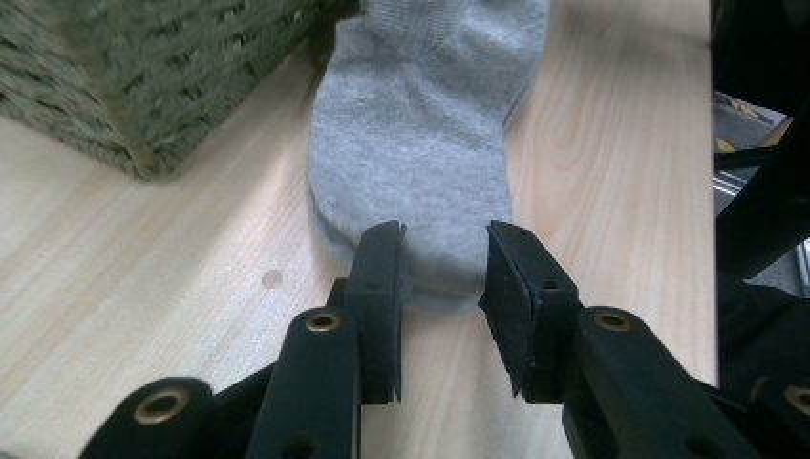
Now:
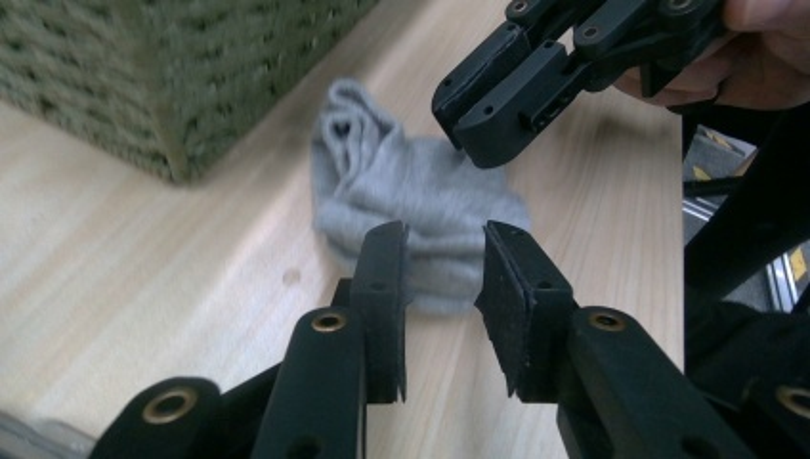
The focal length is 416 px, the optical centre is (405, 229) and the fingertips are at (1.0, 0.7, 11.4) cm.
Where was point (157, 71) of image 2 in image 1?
[97, 52]
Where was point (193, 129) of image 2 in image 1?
[155, 117]
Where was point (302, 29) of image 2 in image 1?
[281, 1]
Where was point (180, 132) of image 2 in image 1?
[138, 122]
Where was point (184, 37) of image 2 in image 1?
[129, 11]
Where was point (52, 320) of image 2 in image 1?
[3, 336]
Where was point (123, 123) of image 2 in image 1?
[75, 112]
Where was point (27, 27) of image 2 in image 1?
out of view
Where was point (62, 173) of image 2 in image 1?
[17, 170]
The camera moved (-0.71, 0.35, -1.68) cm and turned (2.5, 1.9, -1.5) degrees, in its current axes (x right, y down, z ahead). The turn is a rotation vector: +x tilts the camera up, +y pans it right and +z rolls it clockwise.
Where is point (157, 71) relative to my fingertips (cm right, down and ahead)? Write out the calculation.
Same point in image 1: (97, 52)
Lens distortion: small
Corrected for the turn = (97, 52) rotated by (-2.5, -1.9, 1.5) degrees = (86, 61)
Parallax in x = 86 − 157 = -71 px
Pixels from centre = 86 − 405 = -319 px
Depth = (focal length × move right − pixels from centre × move ahead) ÷ parallax = (416 × (-0.71) − (-319) × (-1.68)) ÷ (-71) = (-295.36 − 535.92) ÷ (-71) = -831.28 ÷ (-71) = 11.7 cm
Right of the camera = (x − centre x) × depth ÷ focal length = (157 − 405) × 11.7 ÷ 416 = -7.0 cm
Down from the camera = (y − centre y) × depth ÷ focal length = (71 − 229) × 11.7 ÷ 416 = -4.4 cm
Offset = (right, down, depth) − fingertips = (-7.0, -4.4, 11.7) − (1.0, 0.7, 11.4) = (-8.0, -5.1, 0.3) cm
Between the fingers? no
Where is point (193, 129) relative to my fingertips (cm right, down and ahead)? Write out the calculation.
Same point in image 1: (155, 117)
Lens distortion: small
Corrected for the turn = (155, 117) rotated by (-2.5, -1.9, 1.5) degrees = (142, 127)
Parallax in x = 142 − 193 = -51 px
Pixels from centre = 142 − 405 = -263 px
Depth = (focal length × move right − pixels from centre × move ahead) ÷ parallax = (416 × (-0.71) − (-263) × (-1.68)) ÷ (-51) = (-295.36 − 441.84) ÷ (-51) = -737.2 ÷ (-51) = 14.5 cm
Right of the camera = (x − centre x) × depth ÷ focal length = (193 − 405) × 14.5 ÷ 416 = -7.4 cm
Down from the camera = (y − centre y) × depth ÷ focal length = (129 − 229) × 14.5 ÷ 416 = -3.5 cm
Offset = (right, down, depth) − fingertips = (-7.4, -3.5, 14.5) − (1.0, 0.7, 11.4) = (-8.4, -4.2, 3.1) cm
Between the fingers? no
